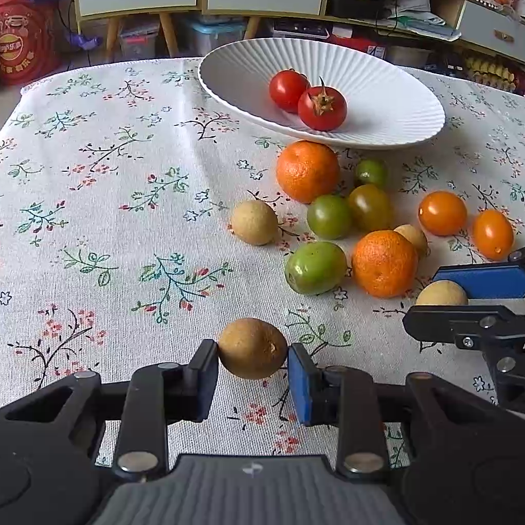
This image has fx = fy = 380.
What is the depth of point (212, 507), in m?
0.050
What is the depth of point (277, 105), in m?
0.300
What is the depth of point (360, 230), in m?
0.236
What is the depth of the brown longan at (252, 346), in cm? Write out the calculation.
Actual size: about 2.4 cm
Edges: (241, 378), (262, 321)
Size in pixels = sqrt((262 - 241)^2 + (378 - 321)^2) = 61 px
Distance from the camera = focal length * actual size / size in pixels = 380 * 2.4 / 61 = 15.0 cm
